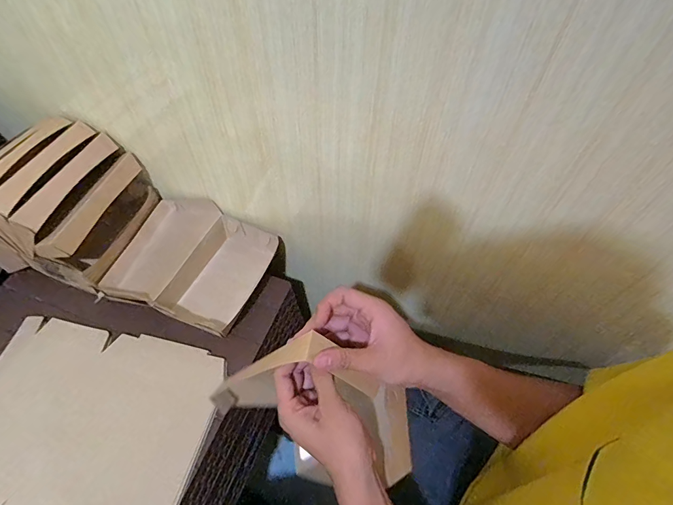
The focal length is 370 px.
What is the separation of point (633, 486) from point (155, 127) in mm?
649

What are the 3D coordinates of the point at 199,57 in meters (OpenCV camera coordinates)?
(-0.151, -0.215, 0.412)

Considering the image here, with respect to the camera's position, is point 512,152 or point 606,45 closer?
point 606,45

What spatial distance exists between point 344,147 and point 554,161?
0.719 ft

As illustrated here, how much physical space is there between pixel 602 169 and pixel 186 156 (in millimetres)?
514

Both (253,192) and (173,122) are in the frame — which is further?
(253,192)

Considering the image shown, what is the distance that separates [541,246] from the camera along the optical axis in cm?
45.0

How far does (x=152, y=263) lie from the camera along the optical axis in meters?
0.593

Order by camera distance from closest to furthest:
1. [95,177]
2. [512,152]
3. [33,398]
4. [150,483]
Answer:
[512,152]
[150,483]
[33,398]
[95,177]

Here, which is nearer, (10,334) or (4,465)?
(4,465)

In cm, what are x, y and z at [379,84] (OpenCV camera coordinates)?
(4.1, -16.3, 36.2)

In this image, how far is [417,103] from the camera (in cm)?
36.3

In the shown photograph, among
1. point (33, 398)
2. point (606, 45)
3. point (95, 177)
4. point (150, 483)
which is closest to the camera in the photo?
point (606, 45)

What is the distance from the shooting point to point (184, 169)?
57.3 centimetres

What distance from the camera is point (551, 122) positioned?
1.102 ft

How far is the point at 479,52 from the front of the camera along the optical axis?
0.312 m

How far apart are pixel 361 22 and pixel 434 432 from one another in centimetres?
52.5

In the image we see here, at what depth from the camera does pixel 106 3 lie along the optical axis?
400 mm

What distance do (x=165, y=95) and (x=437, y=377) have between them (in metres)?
0.469

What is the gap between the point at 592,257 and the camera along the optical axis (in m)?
0.437

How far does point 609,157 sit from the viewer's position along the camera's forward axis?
337 mm

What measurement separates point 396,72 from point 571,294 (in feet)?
1.229

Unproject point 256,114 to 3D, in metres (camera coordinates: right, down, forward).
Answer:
(-0.095, -0.164, 0.444)
